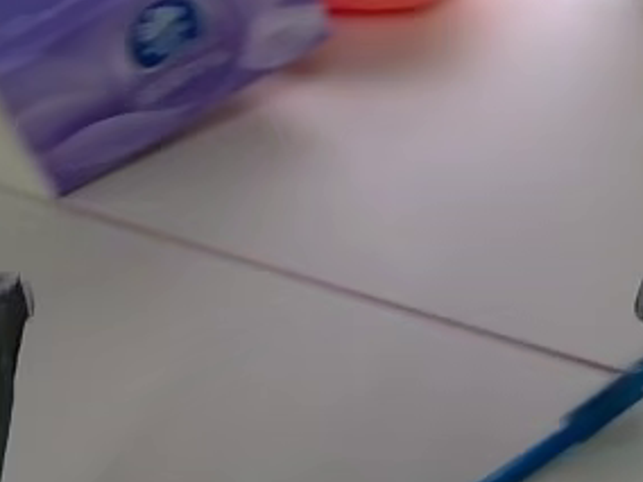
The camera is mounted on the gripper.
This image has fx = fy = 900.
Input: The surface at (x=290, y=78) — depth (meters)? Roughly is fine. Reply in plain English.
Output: Looking through the camera, the surface at (x=290, y=78) is about 0.34 meters away.
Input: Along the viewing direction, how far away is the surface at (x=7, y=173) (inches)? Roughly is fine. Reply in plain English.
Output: Along the camera's viewing axis, the surface at (x=7, y=173) is 12 inches out.
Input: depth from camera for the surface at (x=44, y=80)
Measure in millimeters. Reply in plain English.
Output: From where the picture was taken, the surface at (x=44, y=80) is about 283 millimeters away.
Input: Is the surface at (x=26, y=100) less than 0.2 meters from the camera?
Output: no
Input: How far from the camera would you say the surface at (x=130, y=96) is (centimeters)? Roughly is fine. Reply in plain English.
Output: The surface at (x=130, y=96) appears at a camera distance of 30 centimeters.
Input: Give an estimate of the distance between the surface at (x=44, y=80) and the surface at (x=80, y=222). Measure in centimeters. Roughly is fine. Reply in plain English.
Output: The actual distance between the surface at (x=44, y=80) and the surface at (x=80, y=222) is close to 5 centimeters.
